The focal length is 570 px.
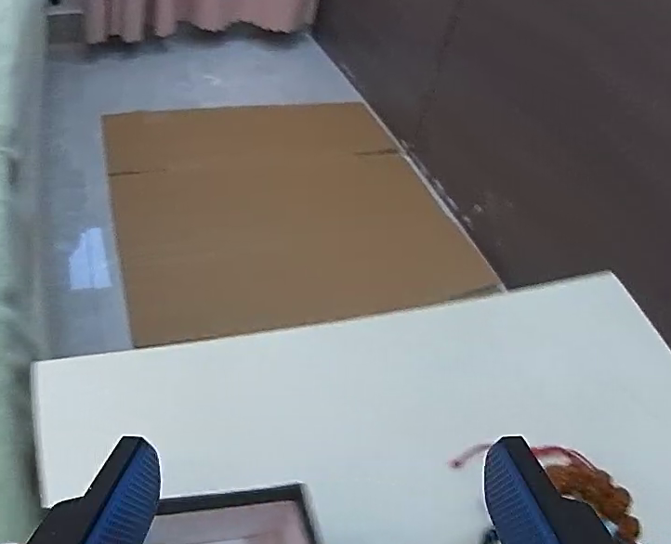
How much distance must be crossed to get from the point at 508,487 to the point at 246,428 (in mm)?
210

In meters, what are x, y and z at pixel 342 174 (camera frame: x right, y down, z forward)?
(0.016, -0.213, 1.249)

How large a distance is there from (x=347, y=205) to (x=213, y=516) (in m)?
0.996

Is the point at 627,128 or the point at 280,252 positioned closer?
the point at 627,128

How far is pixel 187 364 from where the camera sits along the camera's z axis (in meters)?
0.312

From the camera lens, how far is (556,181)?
36.97 inches

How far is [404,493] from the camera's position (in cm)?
28.4

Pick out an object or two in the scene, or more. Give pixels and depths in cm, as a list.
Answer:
- dark wall panel (640, 21): 71.3 cm
- white table (361, 393): 32.4 cm

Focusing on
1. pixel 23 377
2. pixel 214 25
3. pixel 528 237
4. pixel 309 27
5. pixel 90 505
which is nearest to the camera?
pixel 90 505

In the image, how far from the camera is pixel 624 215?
0.812 meters

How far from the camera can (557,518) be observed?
0.284 feet

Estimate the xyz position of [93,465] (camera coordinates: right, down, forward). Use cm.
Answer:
(-12.0, 9.6, 25.6)

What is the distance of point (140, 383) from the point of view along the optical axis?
295 millimetres

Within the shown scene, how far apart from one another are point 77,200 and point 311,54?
94.4 centimetres

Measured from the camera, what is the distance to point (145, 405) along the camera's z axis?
0.942ft

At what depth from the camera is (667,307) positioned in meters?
0.749

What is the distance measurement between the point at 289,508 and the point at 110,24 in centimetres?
153.2

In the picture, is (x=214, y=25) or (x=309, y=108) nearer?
(x=309, y=108)
